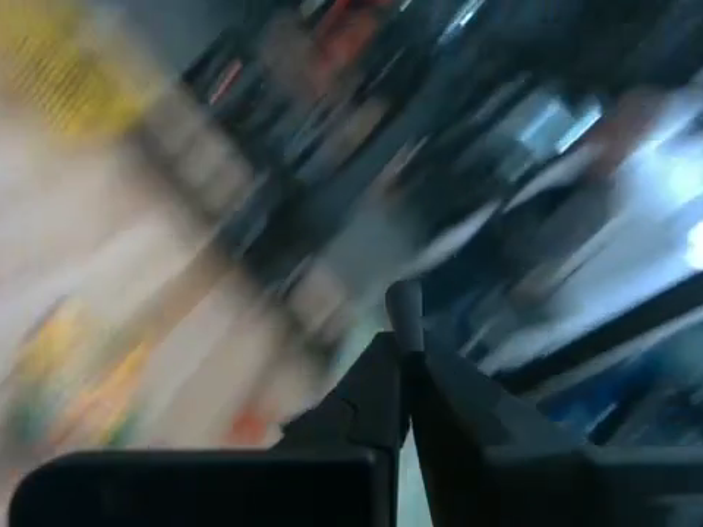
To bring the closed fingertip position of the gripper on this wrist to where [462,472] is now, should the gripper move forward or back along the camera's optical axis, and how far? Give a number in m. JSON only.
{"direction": "back", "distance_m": 0.043}

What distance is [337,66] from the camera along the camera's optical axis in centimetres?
220.1

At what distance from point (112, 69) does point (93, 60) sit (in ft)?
0.073

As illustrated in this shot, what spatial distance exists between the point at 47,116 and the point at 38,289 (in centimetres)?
22.5

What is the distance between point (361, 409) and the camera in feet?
0.224

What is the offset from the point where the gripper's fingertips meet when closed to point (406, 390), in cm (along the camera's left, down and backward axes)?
(0.2, 0.4, 1.9)

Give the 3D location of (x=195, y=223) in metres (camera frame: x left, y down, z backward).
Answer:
(0.208, -0.054, -0.638)

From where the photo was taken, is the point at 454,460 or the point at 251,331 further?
the point at 251,331

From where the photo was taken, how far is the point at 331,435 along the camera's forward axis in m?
0.061

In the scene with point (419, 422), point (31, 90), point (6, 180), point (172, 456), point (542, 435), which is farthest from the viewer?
point (31, 90)

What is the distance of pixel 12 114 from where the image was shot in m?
0.478

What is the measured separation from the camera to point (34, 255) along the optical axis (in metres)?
0.409

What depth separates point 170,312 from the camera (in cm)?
50.5

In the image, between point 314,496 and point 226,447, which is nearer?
point 314,496

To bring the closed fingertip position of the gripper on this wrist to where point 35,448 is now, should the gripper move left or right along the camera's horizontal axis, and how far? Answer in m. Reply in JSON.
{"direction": "left", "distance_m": 0.222}

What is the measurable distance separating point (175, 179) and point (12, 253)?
288mm

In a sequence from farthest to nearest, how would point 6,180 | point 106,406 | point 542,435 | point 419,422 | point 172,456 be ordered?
point 6,180
point 106,406
point 419,422
point 542,435
point 172,456

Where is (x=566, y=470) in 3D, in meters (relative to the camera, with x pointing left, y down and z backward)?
(-0.018, 0.018, -0.040)

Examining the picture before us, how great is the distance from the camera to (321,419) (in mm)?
66

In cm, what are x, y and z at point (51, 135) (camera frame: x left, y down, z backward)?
(31.7, -13.6, -50.7)

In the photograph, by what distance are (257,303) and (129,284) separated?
196 millimetres

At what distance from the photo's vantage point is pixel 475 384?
0.252 ft

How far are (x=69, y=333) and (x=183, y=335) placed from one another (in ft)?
0.478

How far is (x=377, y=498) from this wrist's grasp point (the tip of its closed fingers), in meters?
0.074

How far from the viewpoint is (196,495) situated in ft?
0.117

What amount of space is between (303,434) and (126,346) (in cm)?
38.7

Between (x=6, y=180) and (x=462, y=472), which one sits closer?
(x=462, y=472)
